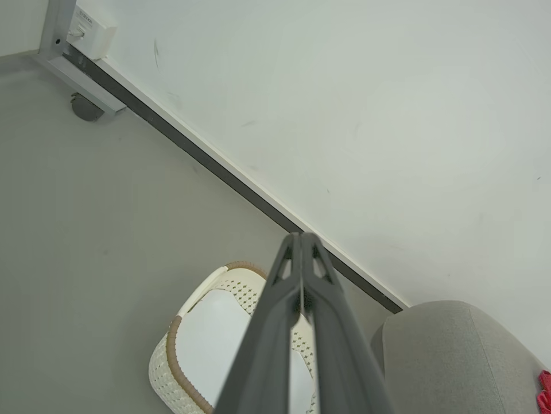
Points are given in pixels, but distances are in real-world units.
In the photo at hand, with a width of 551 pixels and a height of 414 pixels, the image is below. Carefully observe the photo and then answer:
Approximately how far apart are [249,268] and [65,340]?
29.2 cm

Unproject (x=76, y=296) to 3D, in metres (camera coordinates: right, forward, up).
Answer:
(-0.316, 0.450, -0.143)

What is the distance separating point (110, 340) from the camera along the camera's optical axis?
17.36 inches

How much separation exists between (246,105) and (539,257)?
923mm

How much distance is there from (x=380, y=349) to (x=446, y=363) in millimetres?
175

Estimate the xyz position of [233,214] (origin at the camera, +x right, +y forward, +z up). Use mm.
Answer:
(-115, 787, -22)

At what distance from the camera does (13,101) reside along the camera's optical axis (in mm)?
582

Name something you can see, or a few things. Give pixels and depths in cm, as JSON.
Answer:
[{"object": "basket", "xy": [188, 345], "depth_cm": 45.3}]

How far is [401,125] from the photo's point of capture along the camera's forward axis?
643 mm

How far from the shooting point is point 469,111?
0.591 metres

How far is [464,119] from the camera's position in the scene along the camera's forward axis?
23.69 inches

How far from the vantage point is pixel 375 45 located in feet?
1.879

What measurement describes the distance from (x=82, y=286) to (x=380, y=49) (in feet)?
2.332

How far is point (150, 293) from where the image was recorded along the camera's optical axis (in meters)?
0.522

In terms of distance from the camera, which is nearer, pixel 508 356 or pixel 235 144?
pixel 508 356

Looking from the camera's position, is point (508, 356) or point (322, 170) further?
point (322, 170)

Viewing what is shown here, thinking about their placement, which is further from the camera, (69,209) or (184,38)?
(184,38)

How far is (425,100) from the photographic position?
0.602 meters
